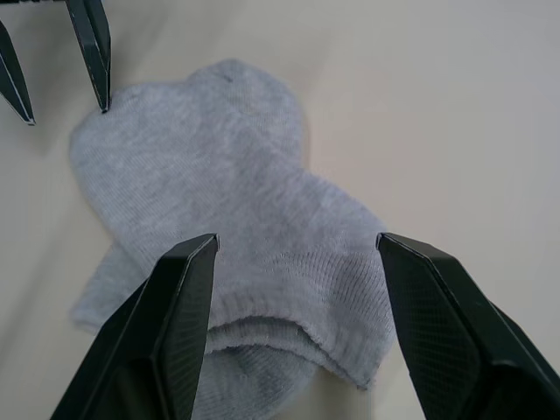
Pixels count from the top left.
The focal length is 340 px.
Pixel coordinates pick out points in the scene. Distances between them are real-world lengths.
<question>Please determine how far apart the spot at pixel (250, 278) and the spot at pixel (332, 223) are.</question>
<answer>about 3.6 cm</answer>
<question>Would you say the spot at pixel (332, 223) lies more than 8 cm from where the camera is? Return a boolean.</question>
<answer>true</answer>
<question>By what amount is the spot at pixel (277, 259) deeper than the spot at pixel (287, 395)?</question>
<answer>about 2.2 cm</answer>
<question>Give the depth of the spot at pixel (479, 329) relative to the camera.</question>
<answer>about 5.9 cm</answer>
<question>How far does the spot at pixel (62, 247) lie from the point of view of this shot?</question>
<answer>about 14.6 cm</answer>
